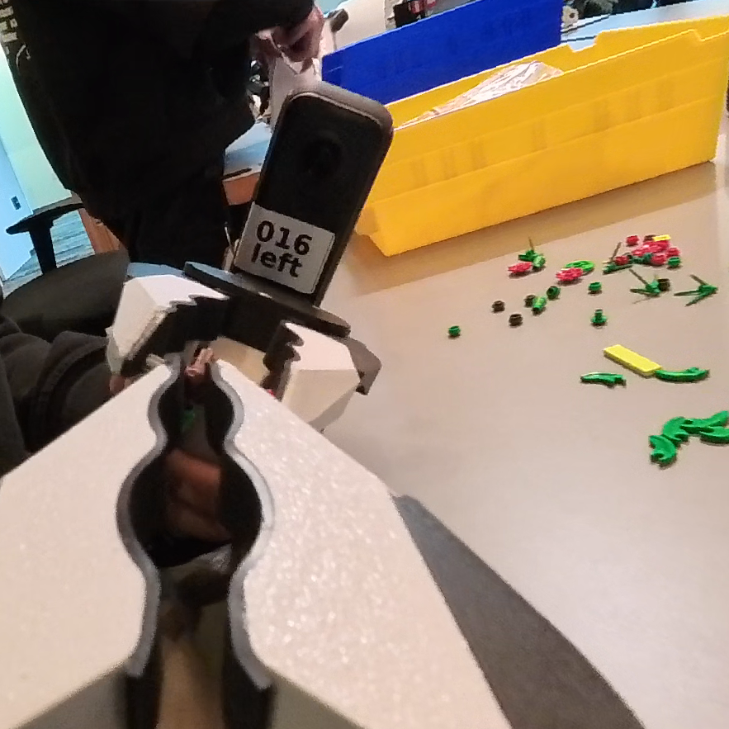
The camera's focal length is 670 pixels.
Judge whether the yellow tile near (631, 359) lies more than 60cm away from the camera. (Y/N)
N
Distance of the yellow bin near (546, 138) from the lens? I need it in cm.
Estimated at 59.6cm.
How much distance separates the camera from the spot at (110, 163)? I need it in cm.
I'd estimate 89.1cm.
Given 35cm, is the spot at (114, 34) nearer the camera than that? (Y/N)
N
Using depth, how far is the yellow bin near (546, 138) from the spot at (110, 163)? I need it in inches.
Looks like 22.8in.
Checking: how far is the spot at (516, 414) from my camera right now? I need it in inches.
13.3in.
